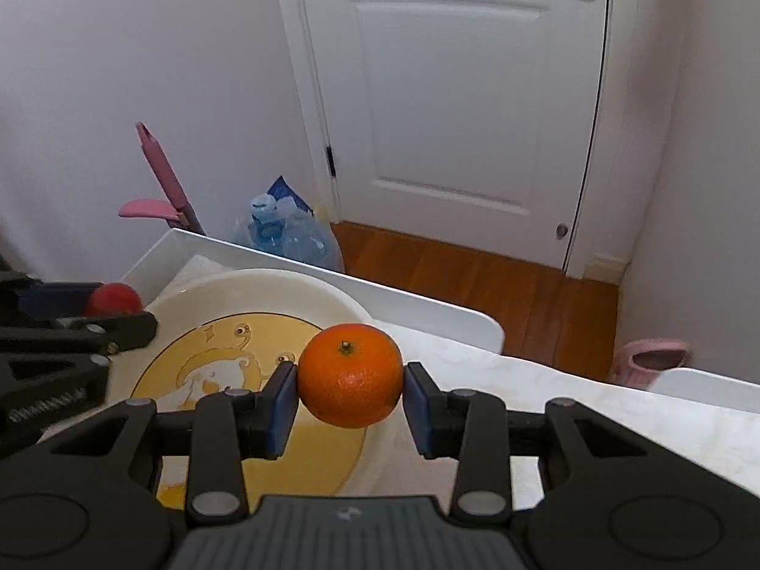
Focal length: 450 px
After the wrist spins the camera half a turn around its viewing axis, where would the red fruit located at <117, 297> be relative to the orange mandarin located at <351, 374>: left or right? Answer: right
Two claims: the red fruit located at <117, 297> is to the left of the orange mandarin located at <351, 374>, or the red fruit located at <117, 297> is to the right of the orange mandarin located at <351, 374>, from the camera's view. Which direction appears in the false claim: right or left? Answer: right
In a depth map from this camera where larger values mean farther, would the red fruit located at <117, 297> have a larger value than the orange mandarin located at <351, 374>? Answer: yes
